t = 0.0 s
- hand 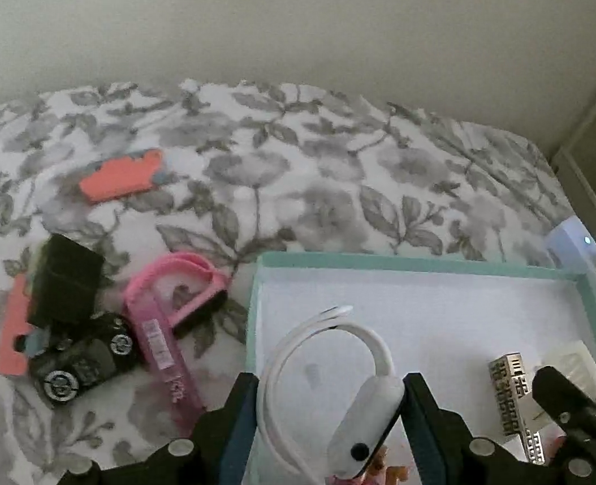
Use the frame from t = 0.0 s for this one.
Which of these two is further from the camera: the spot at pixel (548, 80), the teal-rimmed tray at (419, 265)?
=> The spot at pixel (548, 80).
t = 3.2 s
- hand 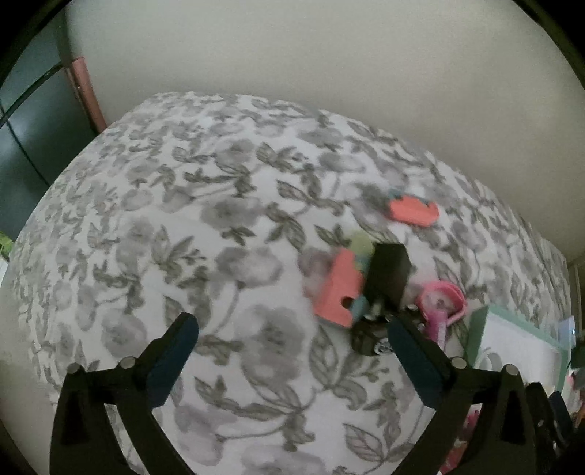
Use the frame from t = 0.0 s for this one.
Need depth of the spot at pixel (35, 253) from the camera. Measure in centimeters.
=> About 21.4 centimeters.
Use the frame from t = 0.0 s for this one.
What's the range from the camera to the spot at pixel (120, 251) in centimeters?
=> About 22.5 centimeters.
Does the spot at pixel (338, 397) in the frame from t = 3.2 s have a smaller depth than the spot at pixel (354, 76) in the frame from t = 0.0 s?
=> Yes.
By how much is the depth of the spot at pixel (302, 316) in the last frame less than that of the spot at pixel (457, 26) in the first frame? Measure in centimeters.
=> 14.7 centimeters.
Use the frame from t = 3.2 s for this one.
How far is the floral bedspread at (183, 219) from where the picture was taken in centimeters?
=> About 24.9 centimeters.
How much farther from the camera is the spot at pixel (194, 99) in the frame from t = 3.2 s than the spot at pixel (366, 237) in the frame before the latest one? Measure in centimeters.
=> 16.8 centimeters.
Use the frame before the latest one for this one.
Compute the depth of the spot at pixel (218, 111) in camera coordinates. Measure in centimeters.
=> About 33.4 centimeters.
